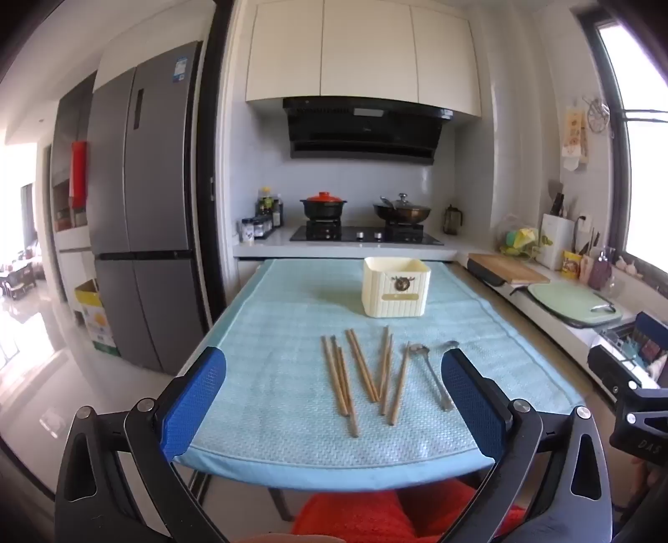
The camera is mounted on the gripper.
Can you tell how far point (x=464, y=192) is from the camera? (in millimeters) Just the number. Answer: 1391
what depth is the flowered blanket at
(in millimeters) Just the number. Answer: no flowered blanket in this image
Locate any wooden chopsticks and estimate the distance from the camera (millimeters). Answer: (x=363, y=369), 456 millimetres
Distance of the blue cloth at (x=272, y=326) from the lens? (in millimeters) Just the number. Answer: 603
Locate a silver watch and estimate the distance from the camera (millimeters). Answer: not in this picture
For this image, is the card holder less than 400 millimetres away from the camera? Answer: no card holder in this image
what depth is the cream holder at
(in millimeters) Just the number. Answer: 624
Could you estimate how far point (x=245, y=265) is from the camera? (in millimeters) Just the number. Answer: 1138
